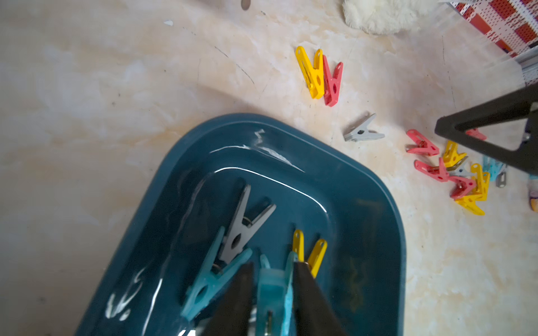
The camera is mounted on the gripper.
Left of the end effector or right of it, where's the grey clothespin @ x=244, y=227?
Left.
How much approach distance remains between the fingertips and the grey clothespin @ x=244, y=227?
4.7 cm.
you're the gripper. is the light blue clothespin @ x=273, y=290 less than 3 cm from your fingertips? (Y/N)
Y.
